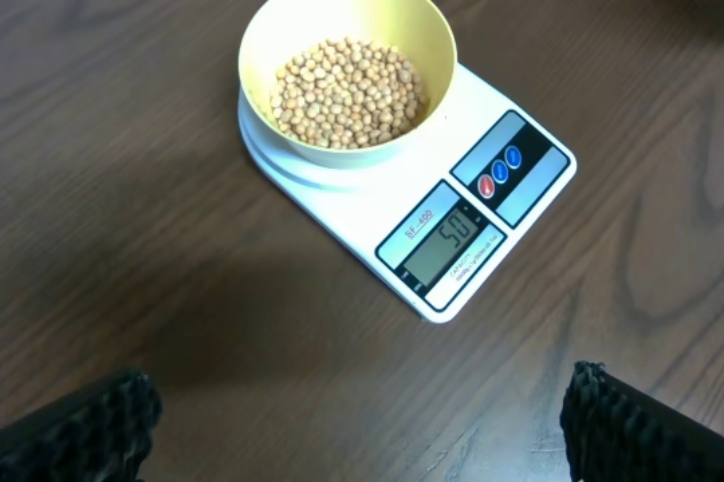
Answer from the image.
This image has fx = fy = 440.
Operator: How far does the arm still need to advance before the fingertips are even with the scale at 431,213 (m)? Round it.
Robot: Roughly 0.18 metres ahead of the tips.
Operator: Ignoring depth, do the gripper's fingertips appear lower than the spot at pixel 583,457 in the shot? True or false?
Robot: False.
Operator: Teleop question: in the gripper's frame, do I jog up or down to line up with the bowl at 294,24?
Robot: Move up.
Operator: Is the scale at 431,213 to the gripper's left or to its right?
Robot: From what I can see, right.
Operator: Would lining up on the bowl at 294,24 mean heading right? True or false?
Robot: false
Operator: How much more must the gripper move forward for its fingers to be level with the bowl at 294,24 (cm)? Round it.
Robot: The bowl at 294,24: 23 centimetres.
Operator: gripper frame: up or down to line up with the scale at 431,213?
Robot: The gripper should go down.
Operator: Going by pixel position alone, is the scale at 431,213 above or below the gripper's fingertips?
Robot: The scale at 431,213 appears above the gripper's fingertips in the 2D image.
